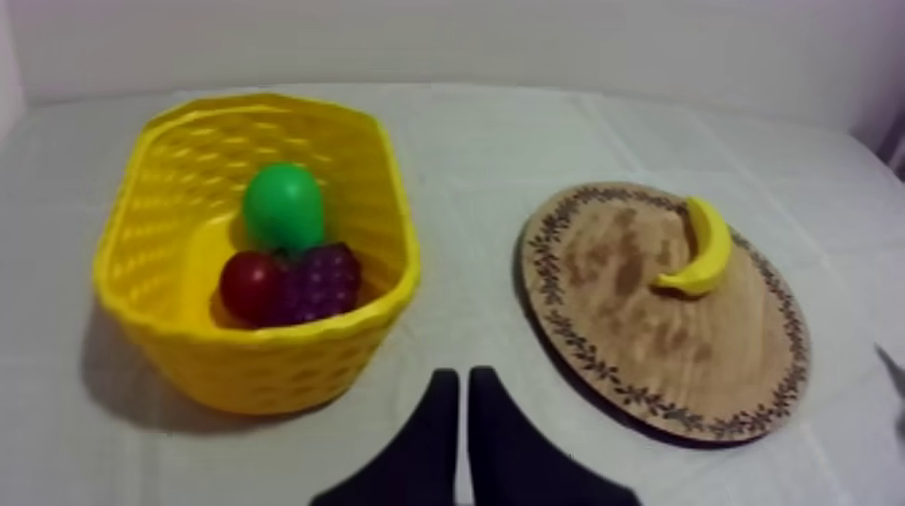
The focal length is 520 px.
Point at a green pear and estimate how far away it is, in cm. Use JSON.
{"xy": [283, 205], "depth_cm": 36.3}
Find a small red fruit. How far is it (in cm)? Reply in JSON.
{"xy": [252, 284], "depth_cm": 32.3}
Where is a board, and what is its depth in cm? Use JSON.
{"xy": [675, 351], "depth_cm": 36.2}
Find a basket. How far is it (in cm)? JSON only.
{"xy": [256, 378], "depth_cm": 25.8}
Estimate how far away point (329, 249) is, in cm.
35.4
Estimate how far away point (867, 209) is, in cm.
60.1
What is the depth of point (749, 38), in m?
0.685
